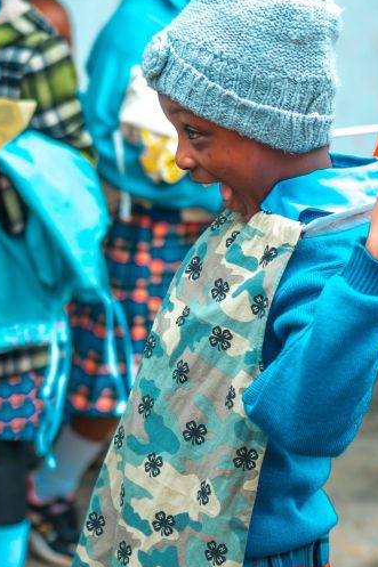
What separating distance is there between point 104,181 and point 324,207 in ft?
5.52

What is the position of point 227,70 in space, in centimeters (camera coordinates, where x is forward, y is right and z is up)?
(173, 5, 30)

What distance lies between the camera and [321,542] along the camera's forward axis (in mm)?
2010

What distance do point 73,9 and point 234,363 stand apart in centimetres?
283

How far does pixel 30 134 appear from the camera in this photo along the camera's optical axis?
3.03m

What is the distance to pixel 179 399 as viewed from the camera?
187 cm

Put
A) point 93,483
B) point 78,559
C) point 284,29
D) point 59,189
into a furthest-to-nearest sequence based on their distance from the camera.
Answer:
1. point 93,483
2. point 59,189
3. point 78,559
4. point 284,29

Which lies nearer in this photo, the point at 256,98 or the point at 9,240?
the point at 256,98

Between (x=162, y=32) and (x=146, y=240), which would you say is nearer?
(x=162, y=32)

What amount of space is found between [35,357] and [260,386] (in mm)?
1519

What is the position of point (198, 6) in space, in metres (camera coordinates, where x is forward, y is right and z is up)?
(1.78, 0.01, 0.40)

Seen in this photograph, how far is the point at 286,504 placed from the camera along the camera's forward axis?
6.22ft

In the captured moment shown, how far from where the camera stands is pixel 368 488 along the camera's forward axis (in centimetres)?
435

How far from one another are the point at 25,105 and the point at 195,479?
1188 millimetres

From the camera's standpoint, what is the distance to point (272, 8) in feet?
5.64

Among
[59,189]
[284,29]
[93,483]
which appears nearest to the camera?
[284,29]

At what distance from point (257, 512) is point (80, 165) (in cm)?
139

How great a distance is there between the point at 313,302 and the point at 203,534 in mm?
410

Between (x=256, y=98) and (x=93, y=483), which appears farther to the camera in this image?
(x=93, y=483)

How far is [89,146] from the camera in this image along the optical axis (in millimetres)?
3137

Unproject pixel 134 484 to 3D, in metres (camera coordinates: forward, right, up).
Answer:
(1.93, -0.09, -0.31)

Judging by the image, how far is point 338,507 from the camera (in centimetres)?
419

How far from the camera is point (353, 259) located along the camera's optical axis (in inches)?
60.4
